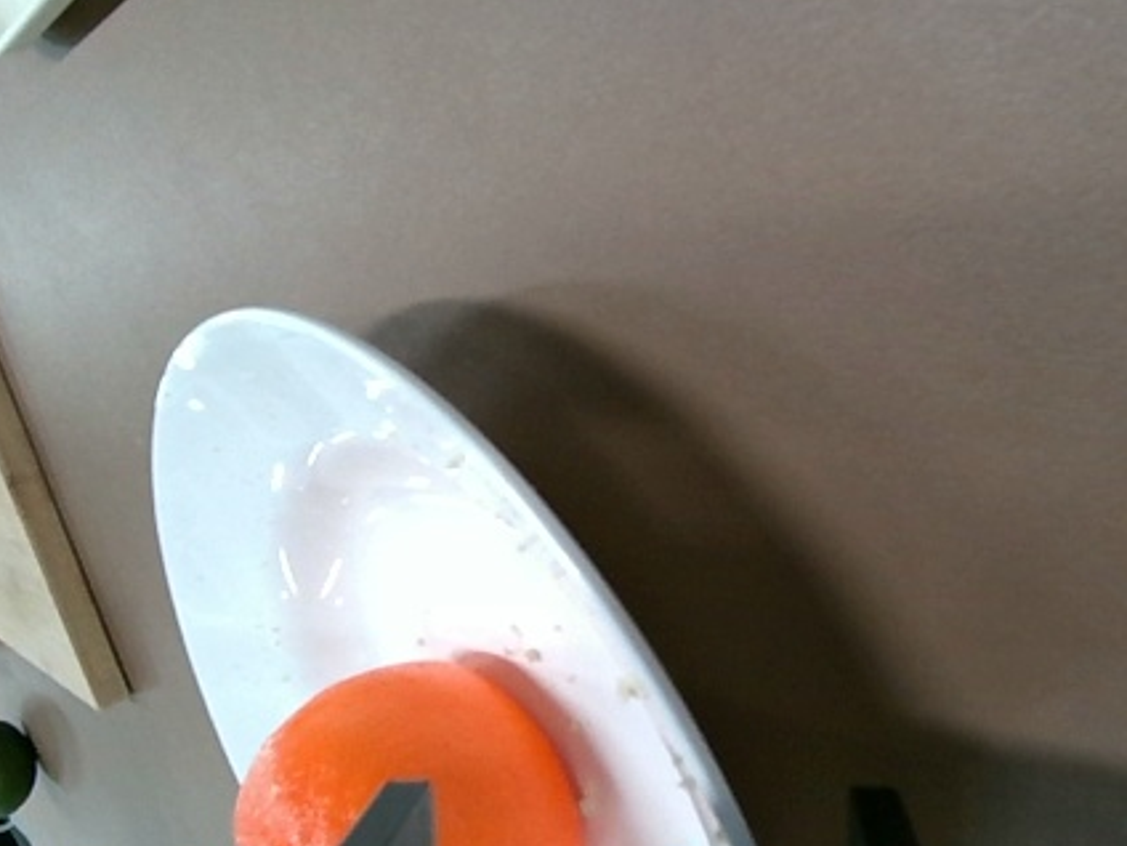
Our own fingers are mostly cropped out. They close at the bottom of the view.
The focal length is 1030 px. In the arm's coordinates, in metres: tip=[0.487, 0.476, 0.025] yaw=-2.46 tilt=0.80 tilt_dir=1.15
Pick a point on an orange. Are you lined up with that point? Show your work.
Orange: pixel (437, 722)
Spot straight below the gripper: (757, 745)
Offset right in the image ~ -0.061 m
Offset up in the image ~ -0.011 m (as if seen from straight overhead; perspective puts the point's pixel above the landing spot)
Image right, in the arm's axes = (cos(yaw), sin(yaw)) = (cos(-2.46), sin(-2.46)) = (-0.777, -0.630)
Image up, in the arm's axes = (-sin(yaw), cos(yaw)) = (0.630, -0.777)
Move = offset right * image right + offset up * image up = -0.061 * (-0.777, -0.630) + (-0.011) * (0.630, -0.777) = (0.040, 0.047) m
New position = tip + move = (0.487, 0.476) + (0.040, 0.047) = (0.527, 0.523) m
Distance to move = sqrt(0.040**2 + 0.047**2) = 0.062 m
Lined up (within 0.02 m)? 0.062 >= 0.02, so no
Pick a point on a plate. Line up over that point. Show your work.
Plate: pixel (349, 533)
Spot straight below the gripper: (757, 745)
Offset right in the image ~ -0.118 m
Offset up in the image ~ 0.004 m
Image right, in the arm's axes = (cos(yaw), sin(yaw)) = (cos(-2.46), sin(-2.46)) = (-0.777, -0.630)
Image up, in the arm's axes = (-sin(yaw), cos(yaw)) = (0.630, -0.777)
Move = offset right * image right + offset up * image up = -0.118 * (-0.777, -0.630) + 0.004 * (0.630, -0.777) = (0.094, 0.071) m
New position = tip + move = (0.487, 0.476) + (0.094, 0.071) = (0.581, 0.547) m
Distance to move = sqrt(0.094**2 + 0.071**2) = 0.118 m
Already lined up (within 0.02 m)? 0.118 >= 0.02, so no
